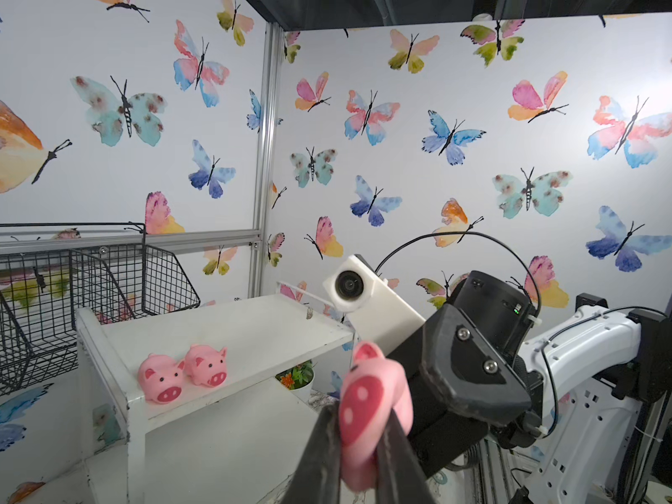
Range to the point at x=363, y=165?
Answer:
Roughly 75.1cm.
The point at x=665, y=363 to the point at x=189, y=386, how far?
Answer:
Roughly 54.6cm.
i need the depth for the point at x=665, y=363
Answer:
Roughly 32.0cm.
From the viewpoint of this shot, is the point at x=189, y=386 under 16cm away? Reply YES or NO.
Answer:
NO.
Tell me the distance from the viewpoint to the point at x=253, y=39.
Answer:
Roughly 74.2cm.
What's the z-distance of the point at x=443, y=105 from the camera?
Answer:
Roughly 65.8cm.
